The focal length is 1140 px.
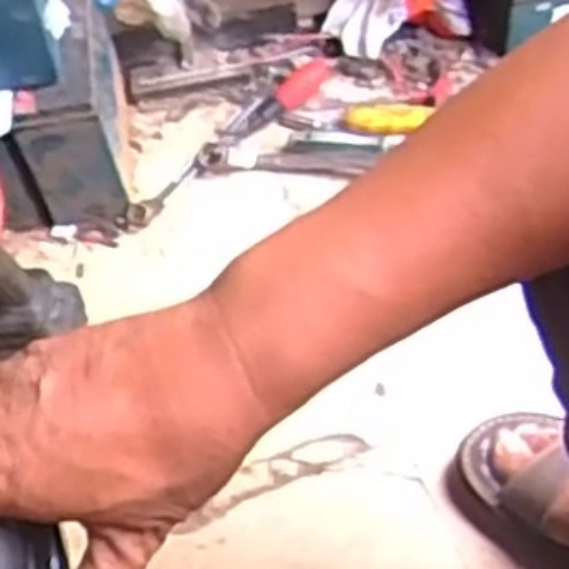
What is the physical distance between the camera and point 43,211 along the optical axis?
1.106 metres

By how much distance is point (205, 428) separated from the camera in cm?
41.9

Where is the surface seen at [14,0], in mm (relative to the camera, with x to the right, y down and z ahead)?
(-214, -226, 904)

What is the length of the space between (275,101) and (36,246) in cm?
28.5

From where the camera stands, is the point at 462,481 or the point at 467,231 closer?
the point at 467,231

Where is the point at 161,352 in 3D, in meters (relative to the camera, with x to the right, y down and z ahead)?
(-0.046, 0.025, 0.429)

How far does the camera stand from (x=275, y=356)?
0.417m

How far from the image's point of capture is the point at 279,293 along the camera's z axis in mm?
422

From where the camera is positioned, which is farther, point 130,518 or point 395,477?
point 395,477

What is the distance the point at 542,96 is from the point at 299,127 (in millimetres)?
764

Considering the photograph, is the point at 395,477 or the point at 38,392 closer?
the point at 38,392

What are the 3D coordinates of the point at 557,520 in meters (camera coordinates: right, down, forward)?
(0.210, 0.180, 0.872)

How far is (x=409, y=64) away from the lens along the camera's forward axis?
121.1 centimetres

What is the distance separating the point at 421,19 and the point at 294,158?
0.226 metres

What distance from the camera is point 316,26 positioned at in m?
1.220

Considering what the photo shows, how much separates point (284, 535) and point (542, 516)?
8.42 inches

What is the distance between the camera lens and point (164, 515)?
0.438m

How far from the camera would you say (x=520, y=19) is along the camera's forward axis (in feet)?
3.794

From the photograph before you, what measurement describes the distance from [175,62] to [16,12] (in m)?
0.305

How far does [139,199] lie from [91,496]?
2.511ft

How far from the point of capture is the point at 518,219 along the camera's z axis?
0.418 meters
